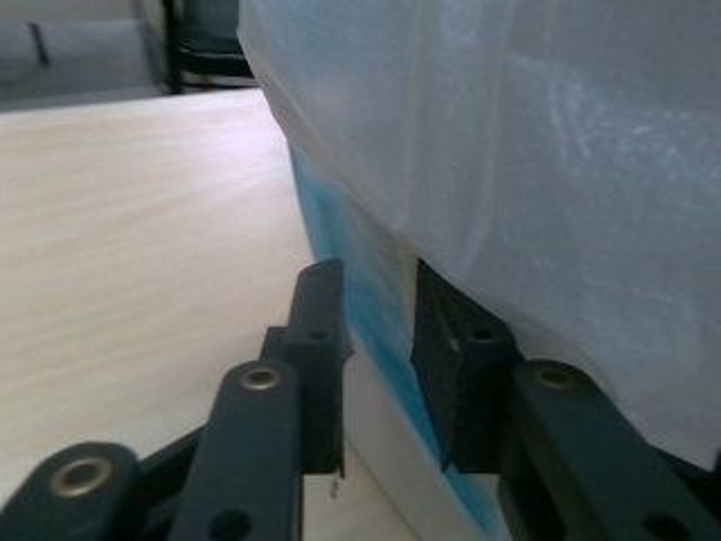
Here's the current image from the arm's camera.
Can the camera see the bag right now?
yes
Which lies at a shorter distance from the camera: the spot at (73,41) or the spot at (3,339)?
The spot at (3,339) is closest.
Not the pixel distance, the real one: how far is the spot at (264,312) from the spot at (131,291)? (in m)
That's roughly 0.062 metres.
